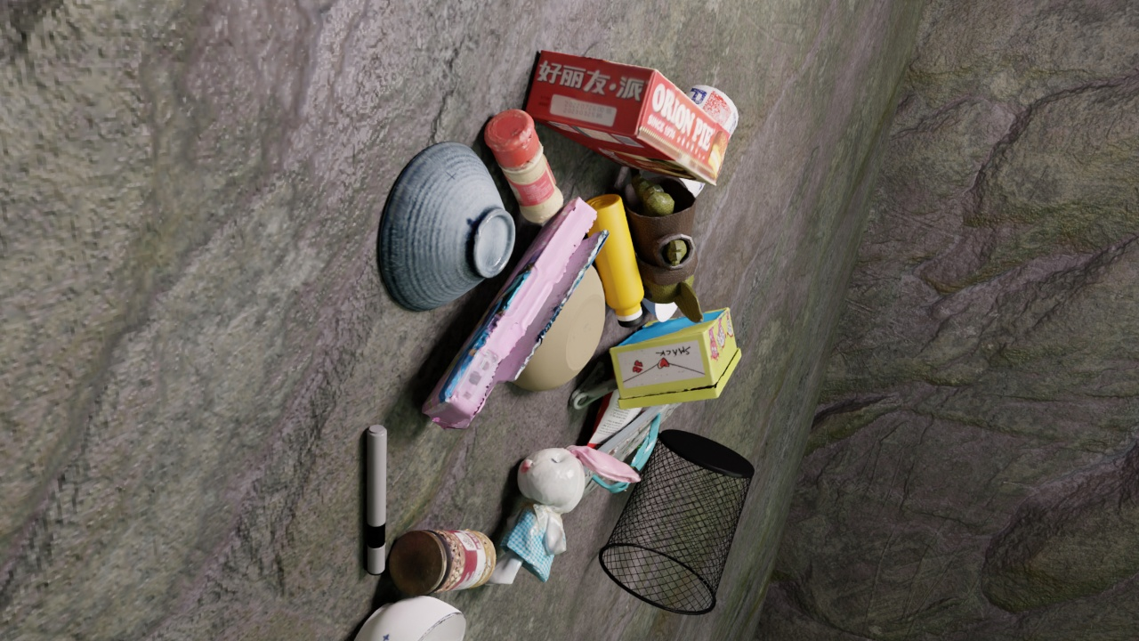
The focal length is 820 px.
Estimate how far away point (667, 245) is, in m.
0.869
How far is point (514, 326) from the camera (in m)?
0.694
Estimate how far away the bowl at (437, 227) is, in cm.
63.3
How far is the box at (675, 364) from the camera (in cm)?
102.1
